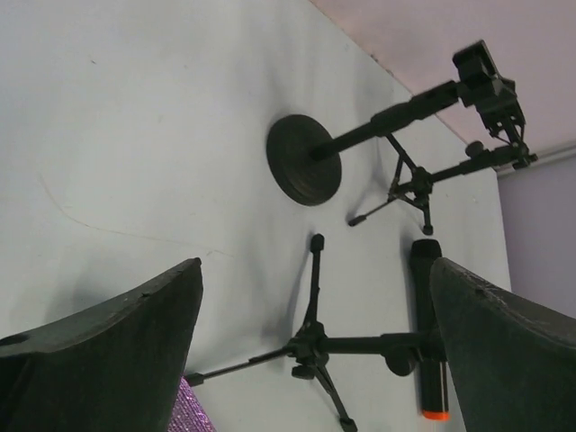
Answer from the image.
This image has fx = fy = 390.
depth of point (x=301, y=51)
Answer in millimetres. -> 509 millimetres
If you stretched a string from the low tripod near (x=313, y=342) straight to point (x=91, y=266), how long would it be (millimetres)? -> 191 millimetres
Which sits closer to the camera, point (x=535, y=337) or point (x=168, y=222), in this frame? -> Point (x=535, y=337)
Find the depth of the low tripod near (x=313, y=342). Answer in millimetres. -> 348 millimetres
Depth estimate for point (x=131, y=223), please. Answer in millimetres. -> 312 millimetres
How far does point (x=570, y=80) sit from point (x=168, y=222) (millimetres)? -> 741 millimetres
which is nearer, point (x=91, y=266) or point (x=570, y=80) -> Point (x=91, y=266)
